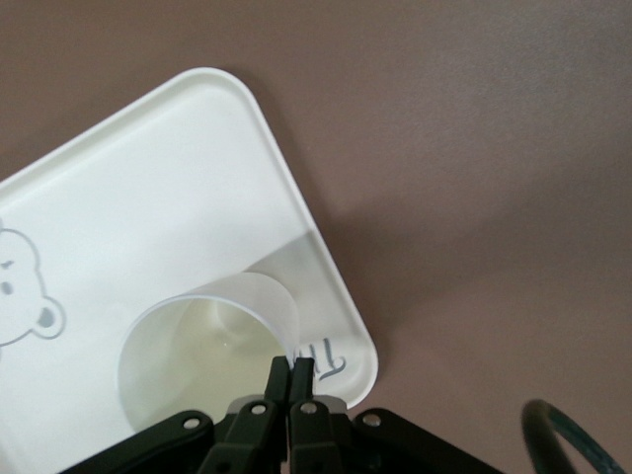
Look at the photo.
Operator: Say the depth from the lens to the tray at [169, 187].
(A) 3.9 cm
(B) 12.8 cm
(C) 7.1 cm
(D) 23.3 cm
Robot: (D) 23.3 cm
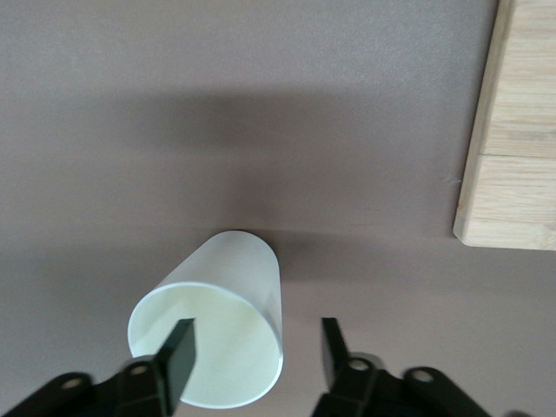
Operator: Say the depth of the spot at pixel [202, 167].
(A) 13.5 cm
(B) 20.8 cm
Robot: (B) 20.8 cm
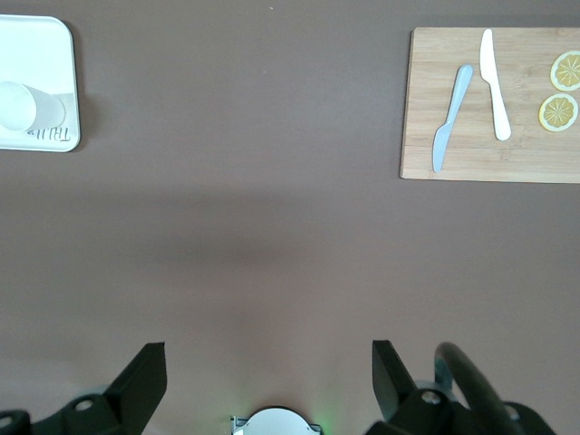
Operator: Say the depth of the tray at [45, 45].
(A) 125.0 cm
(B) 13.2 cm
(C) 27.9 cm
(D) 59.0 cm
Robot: (D) 59.0 cm
